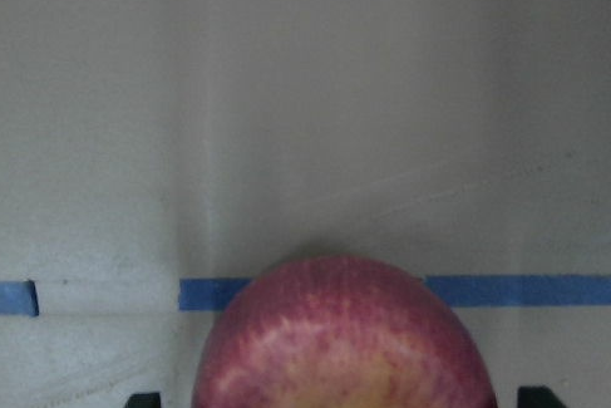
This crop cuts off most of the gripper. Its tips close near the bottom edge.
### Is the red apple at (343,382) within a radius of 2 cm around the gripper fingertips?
no

